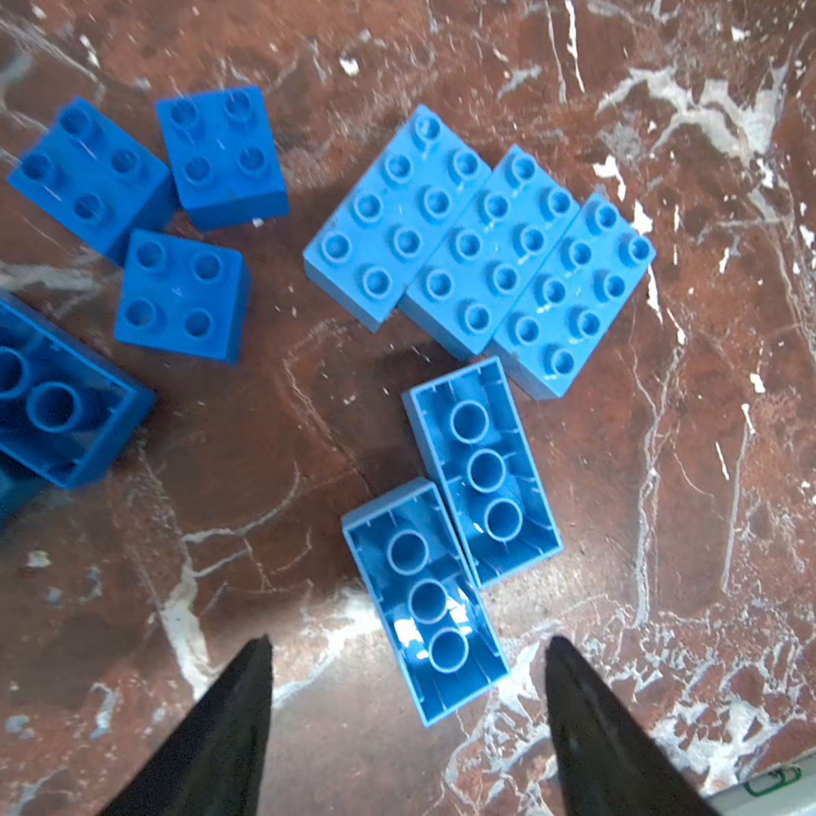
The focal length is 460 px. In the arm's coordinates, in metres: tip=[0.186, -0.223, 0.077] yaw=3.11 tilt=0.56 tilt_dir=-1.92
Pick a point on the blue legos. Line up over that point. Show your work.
Blue legos: at (478, 247)
Where the gripper would land: (372, 591)
Gap right in the image ≈ 0.034 m
Gap up in the image ≈ 0.102 m
Image right, in the arm's axes = (cos(yaw), sin(yaw)) = (cos(3.11), sin(3.11)) = (-1.000, 0.032)
Image up, in the arm's axes = (-sin(yaw), cos(yaw)) = (-0.032, -1.000)
Move = gap right × image right + gap up × image up = 0.034 × (-1.000, 0.032) + 0.102 × (-0.032, -1.000) = (-0.037, -0.101) m
New position = tip + move = (0.186, -0.223) + (-0.037, -0.101) = (0.149, -0.324) m
Length of the move = √((-0.037)² + (-0.101)²) = 0.108 m
Lined up before moving (within 0.02 m)? 0.108 ≥ 0.02, so no
